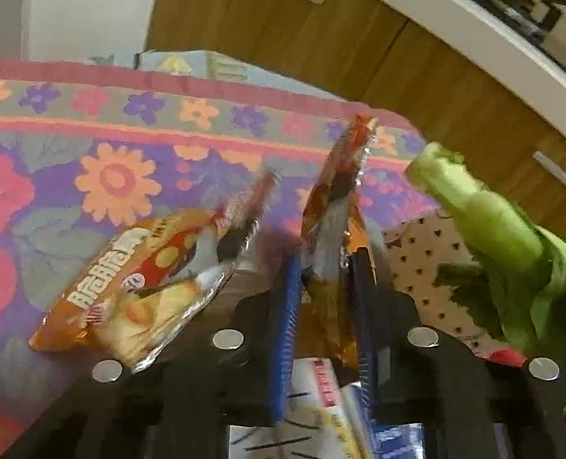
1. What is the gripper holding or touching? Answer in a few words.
A shiny orange wrapper
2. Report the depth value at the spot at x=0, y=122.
195 millimeters.
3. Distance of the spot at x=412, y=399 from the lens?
68 millimeters.
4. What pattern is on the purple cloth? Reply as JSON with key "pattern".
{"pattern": "floral"}
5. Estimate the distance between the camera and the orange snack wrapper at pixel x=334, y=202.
122 millimeters.
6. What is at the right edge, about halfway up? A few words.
A green leafy vegetable stalk
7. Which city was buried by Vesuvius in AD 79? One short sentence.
Pompeii was buried when Vesuvius erupted in AD 79.
